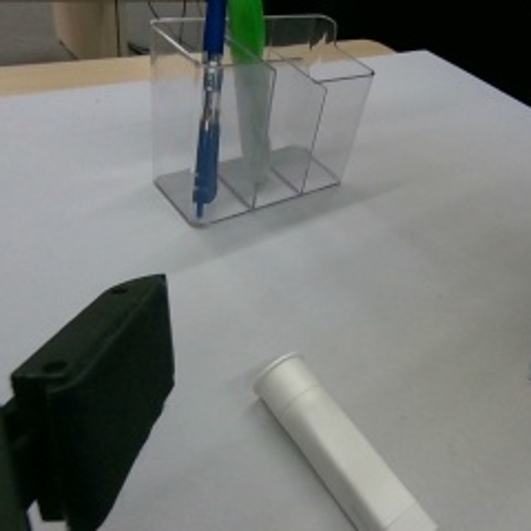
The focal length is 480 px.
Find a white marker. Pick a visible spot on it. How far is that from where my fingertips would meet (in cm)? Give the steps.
Where the fingertips would meet: pixel (359, 293), depth ~ 11.2 cm
White marker: pixel (341, 450), depth ~ 18.5 cm
Forward = object depth - fingertip depth = 18.5 - 11.2 = 7.3 cm
Right of the fingertips ~ 0.0 cm
Down from the fingertips ~ 6.5 cm
Distance = sqrt(forward**2 + right**2 + down**2) = sqrt(7.3**2 + 0.0**2 + 6.5**2) = 9.8 cm
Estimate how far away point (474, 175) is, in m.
0.419
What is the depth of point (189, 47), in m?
0.273
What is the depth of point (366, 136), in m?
0.432
